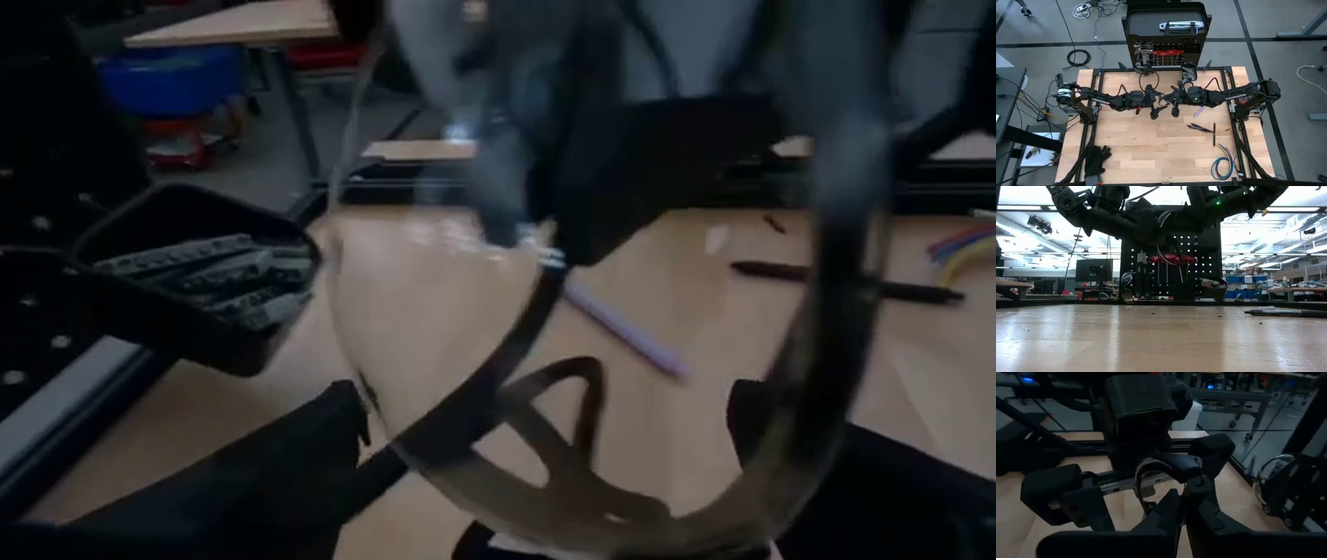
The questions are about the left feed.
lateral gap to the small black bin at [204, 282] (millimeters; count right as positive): -176
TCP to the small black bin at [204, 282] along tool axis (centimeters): 20.0
